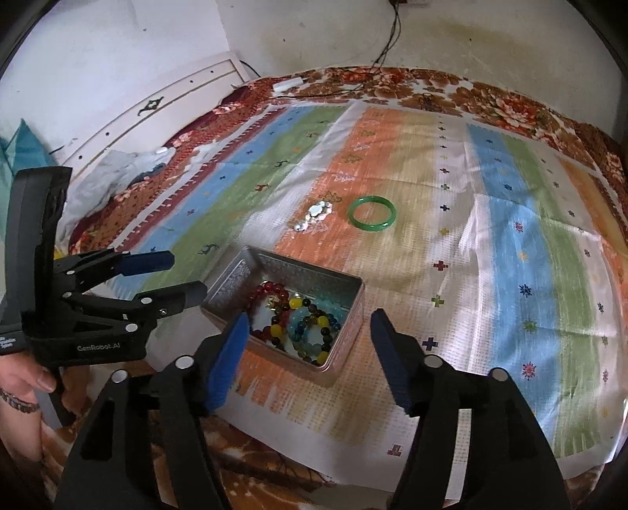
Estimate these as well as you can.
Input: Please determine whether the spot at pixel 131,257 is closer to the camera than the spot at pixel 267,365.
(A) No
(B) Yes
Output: B
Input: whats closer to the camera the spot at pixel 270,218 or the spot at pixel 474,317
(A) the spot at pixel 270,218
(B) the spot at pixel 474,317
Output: B
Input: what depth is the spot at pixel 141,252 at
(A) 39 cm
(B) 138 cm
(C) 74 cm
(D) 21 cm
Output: A
